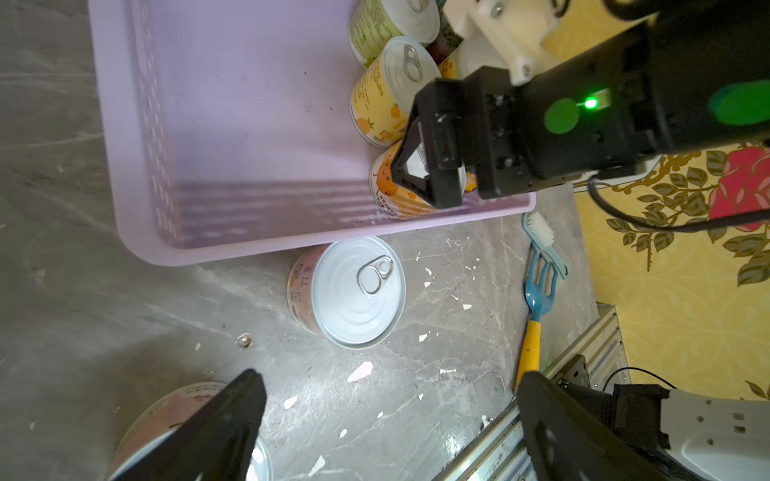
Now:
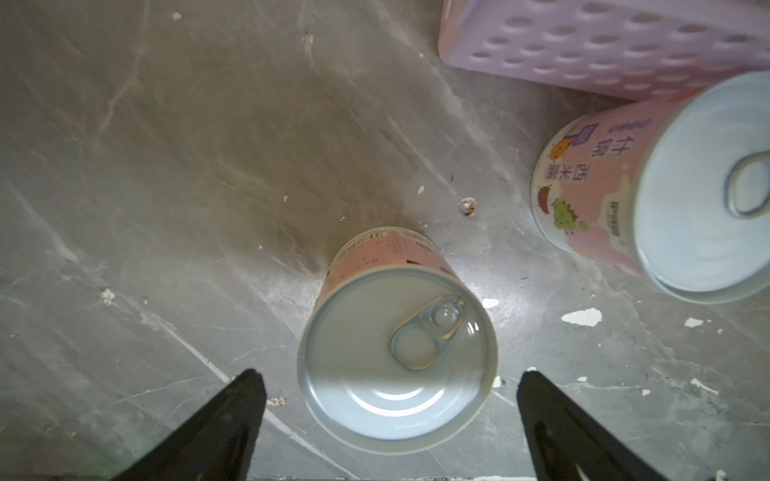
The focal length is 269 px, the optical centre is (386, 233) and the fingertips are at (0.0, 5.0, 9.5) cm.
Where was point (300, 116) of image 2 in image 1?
[40, 339]
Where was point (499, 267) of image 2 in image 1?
[287, 372]
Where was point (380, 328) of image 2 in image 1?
out of view
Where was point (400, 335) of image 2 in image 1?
out of view
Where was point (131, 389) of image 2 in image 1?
out of view
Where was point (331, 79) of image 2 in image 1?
[75, 296]
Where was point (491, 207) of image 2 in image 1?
[264, 332]
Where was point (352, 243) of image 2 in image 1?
[132, 427]
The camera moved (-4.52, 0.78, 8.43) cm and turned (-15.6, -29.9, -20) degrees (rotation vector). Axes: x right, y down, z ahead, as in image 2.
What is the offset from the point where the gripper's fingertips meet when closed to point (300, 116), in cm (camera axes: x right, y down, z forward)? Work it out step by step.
In image 1: (40, 339)
Lens distortion: small, but non-square pixels can throw off triangulation
Depth: about 13.8 cm
Right of the camera: about -4.4 cm
Down from the camera: about -5.6 cm
Offset = (right, down, depth) - fingertips = (-4.4, -5.6, 13.8) - (0.0, 5.0, 9.5) = (-4.4, -10.6, 4.3) cm
Would closing now pinch that exact spot? no
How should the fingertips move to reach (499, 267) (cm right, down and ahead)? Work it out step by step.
In image 1: (287, 372)
Lens distortion: small
Corrected for the turn = (287, 372) rotated by (15.6, 29.9, 20) degrees = (409, 270)
Parallax in x = 409 - 499 = -90 px
Pixels from centre = 409 - 386 = 23 px
Depth = (focal length * move right - pixels from centre * move ahead) / parallax = (269 * (-4.52) - 23 * 8.43) / (-90) = (-1215.88 - 193.89) / (-90) = -1409.77 / (-90) = 15.7 cm
Right of the camera = (x - centre x) * depth / focal length = (499 - 386) * 15.7 / 269 = 6.6 cm
Down from the camera = (y - centre y) * depth / focal length = (267 - 233) * 15.7 / 269 = 2.0 cm
Offset = (right, down, depth) - fingertips = (6.6, 2.0, 15.7) - (0.0, 5.0, 9.5) = (6.6, -3.0, 6.2) cm
Would closing now pinch that exact spot? no
